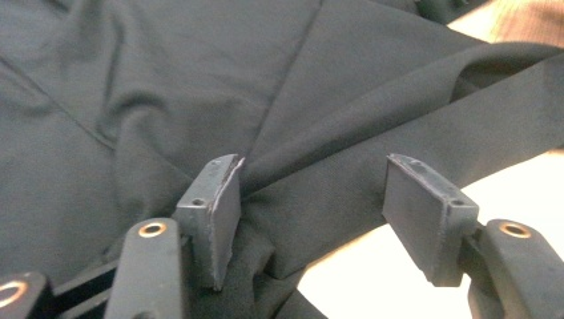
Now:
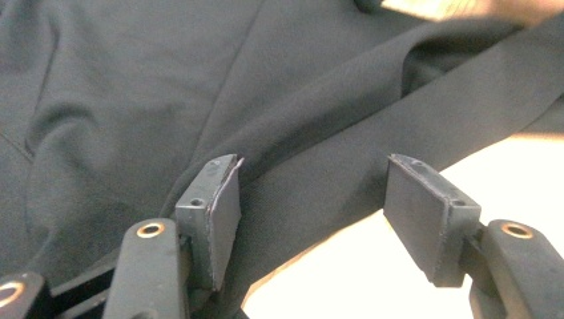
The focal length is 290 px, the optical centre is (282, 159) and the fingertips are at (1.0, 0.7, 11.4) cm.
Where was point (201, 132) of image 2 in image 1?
[261, 126]
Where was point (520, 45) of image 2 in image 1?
[562, 66]
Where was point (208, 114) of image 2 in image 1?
[266, 112]
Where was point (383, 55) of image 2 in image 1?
[440, 68]
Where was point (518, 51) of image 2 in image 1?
[556, 72]
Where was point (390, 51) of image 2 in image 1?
[446, 66]
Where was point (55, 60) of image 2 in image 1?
[120, 53]
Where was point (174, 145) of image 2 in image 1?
[235, 136]
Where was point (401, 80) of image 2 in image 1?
[452, 94]
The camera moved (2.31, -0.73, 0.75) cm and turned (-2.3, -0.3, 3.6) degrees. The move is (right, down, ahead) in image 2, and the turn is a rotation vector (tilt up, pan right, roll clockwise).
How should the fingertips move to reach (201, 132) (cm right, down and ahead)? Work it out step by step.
Match in image 1: (261, 126)
Lens distortion: small
Without the rotation = (261, 126) rotated by (2.3, 0.3, -3.6) degrees = (260, 116)
Parallax in x = 260 - 201 = 59 px
Pixels from centre = 260 - 282 = -22 px
Depth = (focal length * move right - pixels from centre * move ahead) / parallax = (290 * 2.31 - (-22) * 0.75) / 59 = (669.9 - (-16.5)) / 59 = 686.4 / 59 = 11.6 cm
Right of the camera = (x - centre x) * depth / focal length = (201 - 282) * 11.6 / 290 = -3.2 cm
Down from the camera = (y - centre y) * depth / focal length = (132 - 159) * 11.6 / 290 = -1.1 cm
Offset = (right, down, depth) - fingertips = (-3.2, -1.1, 11.6) - (1.0, 0.7, 11.4) = (-4.2, -1.8, 0.2) cm
Between the fingers? maybe
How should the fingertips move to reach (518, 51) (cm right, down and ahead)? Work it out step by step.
Match in image 1: (556, 72)
Lens distortion: small
Without the rotation = (556, 72) rotated by (2.3, 0.3, -3.6) degrees = (556, 41)
Parallax in x = 556 - 518 = 38 px
Pixels from centre = 556 - 282 = 274 px
Depth = (focal length * move right - pixels from centre * move ahead) / parallax = (290 * 2.31 - 274 * 0.75) / 38 = (669.9 - 205.5) / 38 = 464.4 / 38 = 12.2 cm
Right of the camera = (x - centre x) * depth / focal length = (518 - 282) * 12.2 / 290 = 9.9 cm
Down from the camera = (y - centre y) * depth / focal length = (51 - 159) * 12.2 / 290 = -4.5 cm
Offset = (right, down, depth) - fingertips = (9.9, -4.5, 12.2) - (1.0, 0.7, 11.4) = (8.9, -5.2, 0.8) cm
Between the fingers? no
